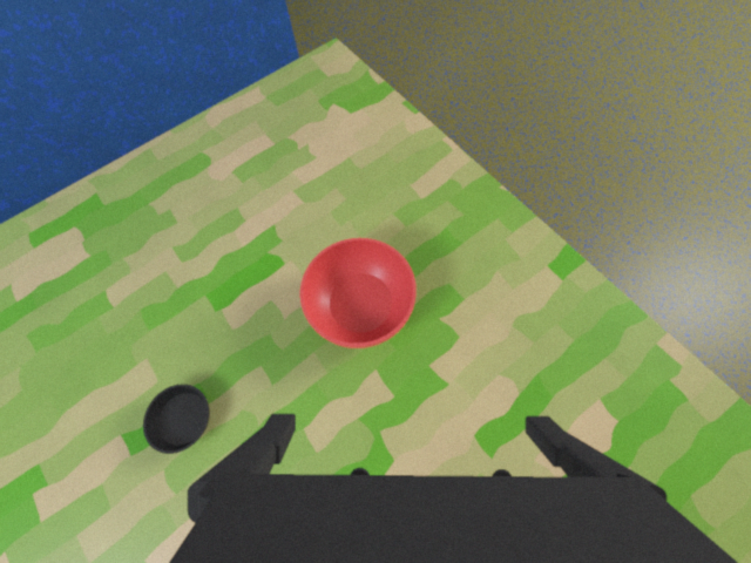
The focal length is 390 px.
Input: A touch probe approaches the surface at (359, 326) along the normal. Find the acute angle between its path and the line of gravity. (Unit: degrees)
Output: Around 3°
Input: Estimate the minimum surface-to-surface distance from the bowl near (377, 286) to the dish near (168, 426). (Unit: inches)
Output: Around 4.6 in
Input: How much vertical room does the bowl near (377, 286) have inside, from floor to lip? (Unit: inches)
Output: Around 1.4 in
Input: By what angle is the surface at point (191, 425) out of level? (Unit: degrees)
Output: Around 0°
